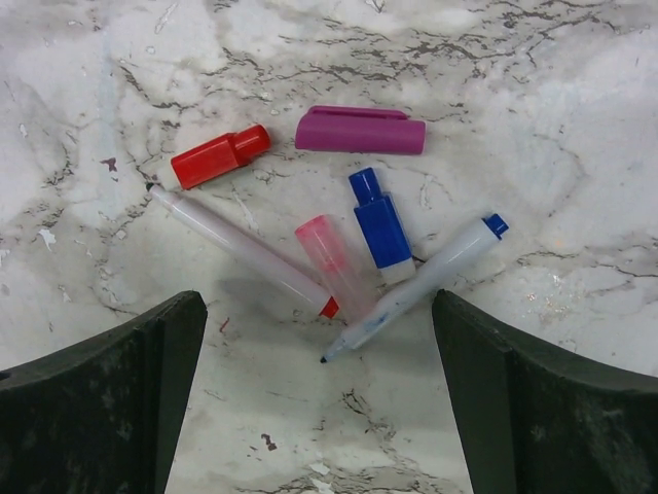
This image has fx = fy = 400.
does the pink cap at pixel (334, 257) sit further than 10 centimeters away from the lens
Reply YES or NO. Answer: YES
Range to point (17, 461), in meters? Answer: About 0.063 meters
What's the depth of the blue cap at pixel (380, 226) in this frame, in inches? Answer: About 5.5 inches
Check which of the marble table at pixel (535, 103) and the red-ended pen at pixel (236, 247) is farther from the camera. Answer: The red-ended pen
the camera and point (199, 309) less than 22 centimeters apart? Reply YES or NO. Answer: YES
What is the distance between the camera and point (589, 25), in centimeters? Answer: About 11.9 centimeters
